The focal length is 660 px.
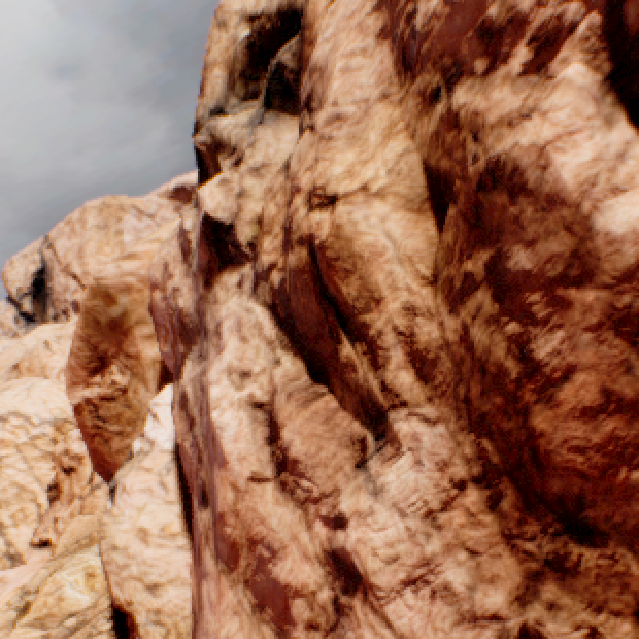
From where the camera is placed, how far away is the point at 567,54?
2.66 m

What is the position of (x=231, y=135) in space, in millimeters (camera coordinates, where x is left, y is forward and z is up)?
(840, 7214, 1797)

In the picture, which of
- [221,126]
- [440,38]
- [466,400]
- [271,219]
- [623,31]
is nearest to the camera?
[623,31]

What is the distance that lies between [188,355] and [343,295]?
3.16 meters

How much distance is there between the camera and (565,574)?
247cm

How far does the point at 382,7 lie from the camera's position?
15.4 feet

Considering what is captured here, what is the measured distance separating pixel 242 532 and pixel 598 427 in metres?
2.49

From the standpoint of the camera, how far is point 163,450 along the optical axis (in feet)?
23.8

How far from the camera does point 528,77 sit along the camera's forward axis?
9.43 feet

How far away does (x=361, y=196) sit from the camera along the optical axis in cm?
370

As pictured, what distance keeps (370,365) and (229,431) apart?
126cm

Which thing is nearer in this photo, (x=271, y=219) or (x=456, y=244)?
(x=456, y=244)

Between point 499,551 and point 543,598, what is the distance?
262mm

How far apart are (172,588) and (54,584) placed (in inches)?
101

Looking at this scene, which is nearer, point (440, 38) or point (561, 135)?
point (561, 135)

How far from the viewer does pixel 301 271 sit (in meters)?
4.14

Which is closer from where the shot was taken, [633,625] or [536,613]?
[633,625]

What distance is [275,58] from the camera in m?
7.07

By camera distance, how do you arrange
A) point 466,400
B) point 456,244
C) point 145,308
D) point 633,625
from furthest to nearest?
point 145,308
point 456,244
point 466,400
point 633,625

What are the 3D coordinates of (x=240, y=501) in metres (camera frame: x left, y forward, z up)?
(0.49, 4.06, -1.15)

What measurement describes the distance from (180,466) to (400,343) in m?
4.38

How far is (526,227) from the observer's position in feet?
8.63

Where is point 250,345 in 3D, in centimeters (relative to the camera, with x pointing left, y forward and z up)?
(47, 474, -21)
